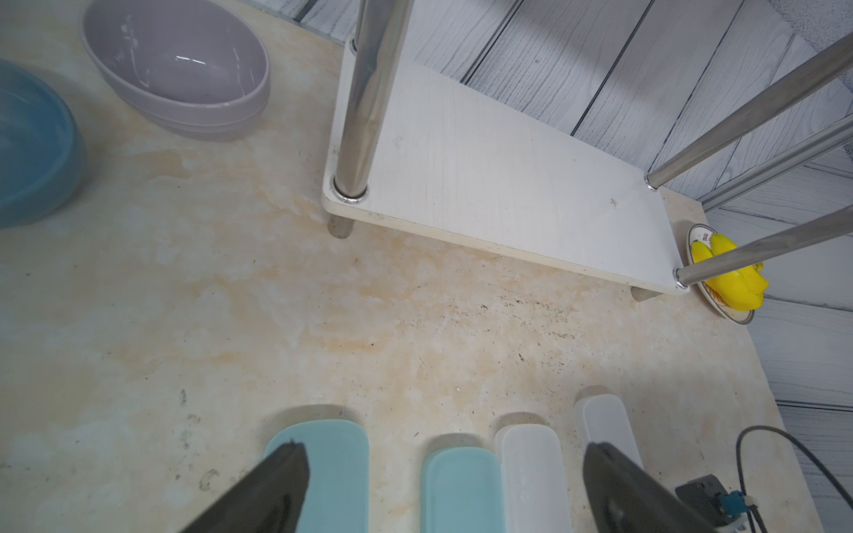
Projected onto the approach axis, the distance from the fingertips to the smaller lilac bowl @ column 179, row 56 comes to 10 inches.
For pointing at the smaller lilac bowl @ column 179, row 56, the required shift in the wrist image is up.
To be in line with the smaller lilac bowl @ column 179, row 56, the fingertips should slide 9 inches left.
